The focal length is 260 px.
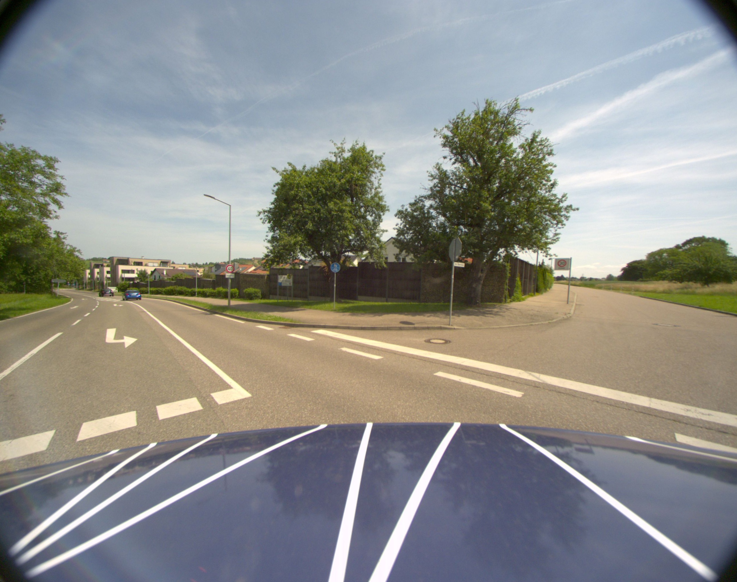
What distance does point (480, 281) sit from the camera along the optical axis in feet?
49.5

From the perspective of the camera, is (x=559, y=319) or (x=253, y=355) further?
(x=559, y=319)

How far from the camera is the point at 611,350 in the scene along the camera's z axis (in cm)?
751

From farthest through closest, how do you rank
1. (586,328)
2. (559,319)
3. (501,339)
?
1. (559,319)
2. (586,328)
3. (501,339)

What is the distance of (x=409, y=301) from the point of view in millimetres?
21152

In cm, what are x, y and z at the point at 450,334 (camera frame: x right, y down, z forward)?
(303, 152, 969)

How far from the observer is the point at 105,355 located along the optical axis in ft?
21.6

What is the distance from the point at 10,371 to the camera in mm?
5321

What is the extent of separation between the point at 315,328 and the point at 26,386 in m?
7.09

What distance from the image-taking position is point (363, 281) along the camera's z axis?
23.3m

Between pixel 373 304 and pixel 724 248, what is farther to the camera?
pixel 724 248

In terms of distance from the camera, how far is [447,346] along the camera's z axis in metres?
7.99

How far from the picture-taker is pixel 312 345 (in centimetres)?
785

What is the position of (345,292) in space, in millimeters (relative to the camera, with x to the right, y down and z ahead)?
(-2267, -151, 24336)

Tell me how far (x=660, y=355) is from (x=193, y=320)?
19133mm

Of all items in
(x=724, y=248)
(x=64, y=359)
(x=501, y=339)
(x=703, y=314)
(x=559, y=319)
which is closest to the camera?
(x=64, y=359)

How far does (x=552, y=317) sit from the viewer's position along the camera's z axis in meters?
13.0

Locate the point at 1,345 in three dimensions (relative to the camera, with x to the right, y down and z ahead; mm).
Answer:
(-11126, 1572, 7815)

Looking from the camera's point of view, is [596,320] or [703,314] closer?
[596,320]

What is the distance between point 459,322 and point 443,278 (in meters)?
8.23

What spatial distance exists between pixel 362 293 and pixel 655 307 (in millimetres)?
23461

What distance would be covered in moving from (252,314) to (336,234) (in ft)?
22.0

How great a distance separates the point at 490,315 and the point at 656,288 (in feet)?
157
